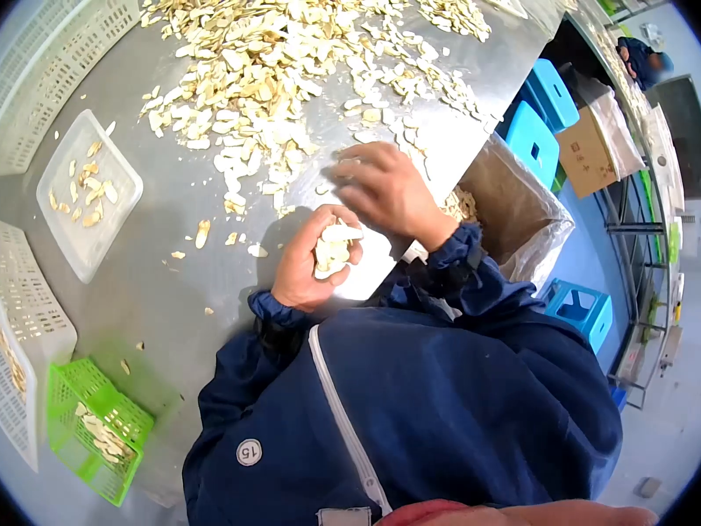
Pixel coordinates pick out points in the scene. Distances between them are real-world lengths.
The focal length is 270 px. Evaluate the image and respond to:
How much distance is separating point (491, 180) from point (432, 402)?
0.714 metres

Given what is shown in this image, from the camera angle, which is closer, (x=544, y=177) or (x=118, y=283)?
(x=118, y=283)

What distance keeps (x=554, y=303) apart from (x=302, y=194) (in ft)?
5.272

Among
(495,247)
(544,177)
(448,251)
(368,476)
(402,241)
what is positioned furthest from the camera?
(495,247)

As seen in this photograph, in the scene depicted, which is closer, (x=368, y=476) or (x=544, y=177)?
(x=368, y=476)

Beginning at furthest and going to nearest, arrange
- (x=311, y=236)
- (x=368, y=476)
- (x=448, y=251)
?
(x=448, y=251) > (x=311, y=236) > (x=368, y=476)

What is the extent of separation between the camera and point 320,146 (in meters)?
0.362

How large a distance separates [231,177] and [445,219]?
298mm

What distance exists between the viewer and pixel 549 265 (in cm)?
53.0

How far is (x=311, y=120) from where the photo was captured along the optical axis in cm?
35.8

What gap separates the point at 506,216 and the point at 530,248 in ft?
0.684

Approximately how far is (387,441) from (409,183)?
0.280 m

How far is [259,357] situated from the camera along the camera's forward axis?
0.299 metres

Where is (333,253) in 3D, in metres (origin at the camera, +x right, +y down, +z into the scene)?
(-0.019, -0.011, 0.303)

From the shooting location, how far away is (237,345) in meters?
0.310

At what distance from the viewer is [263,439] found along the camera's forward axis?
204 millimetres

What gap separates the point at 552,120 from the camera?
2.598ft

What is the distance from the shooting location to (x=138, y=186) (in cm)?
28.2

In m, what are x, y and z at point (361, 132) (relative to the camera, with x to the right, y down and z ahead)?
(0.017, -0.197, 0.374)

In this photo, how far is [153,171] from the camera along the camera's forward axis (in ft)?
1.028

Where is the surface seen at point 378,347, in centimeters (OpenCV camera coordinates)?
(2.4, 7.3, 22.5)

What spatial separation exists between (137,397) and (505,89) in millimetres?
952
